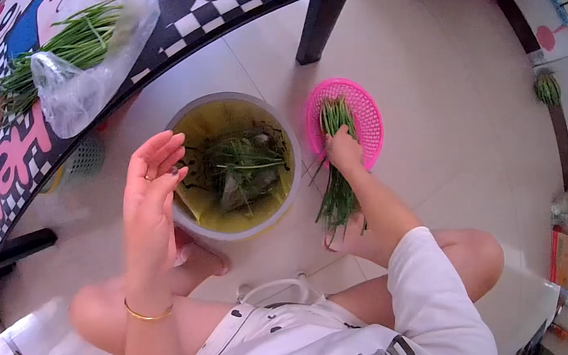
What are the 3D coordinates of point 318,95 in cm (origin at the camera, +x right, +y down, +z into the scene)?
(9.9, -22.8, 67.2)

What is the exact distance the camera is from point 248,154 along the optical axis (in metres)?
0.537

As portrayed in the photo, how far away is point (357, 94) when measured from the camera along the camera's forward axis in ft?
2.211

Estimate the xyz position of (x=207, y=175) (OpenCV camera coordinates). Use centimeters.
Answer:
(-17.6, -0.6, 56.6)

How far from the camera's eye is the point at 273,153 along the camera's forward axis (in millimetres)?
562

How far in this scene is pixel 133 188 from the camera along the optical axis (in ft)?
0.713

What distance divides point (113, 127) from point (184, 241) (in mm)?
445

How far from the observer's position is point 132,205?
0.677 ft

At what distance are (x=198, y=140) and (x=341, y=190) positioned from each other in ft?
1.178

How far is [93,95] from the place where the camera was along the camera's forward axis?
22.3 centimetres

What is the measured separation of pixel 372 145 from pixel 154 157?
58.6cm

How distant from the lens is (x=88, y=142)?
0.566 meters

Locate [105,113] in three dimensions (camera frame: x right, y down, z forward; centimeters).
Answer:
(-25.2, -9.6, 28.6)

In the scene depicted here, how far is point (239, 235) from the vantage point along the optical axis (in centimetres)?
43.1

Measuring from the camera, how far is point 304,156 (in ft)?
2.342
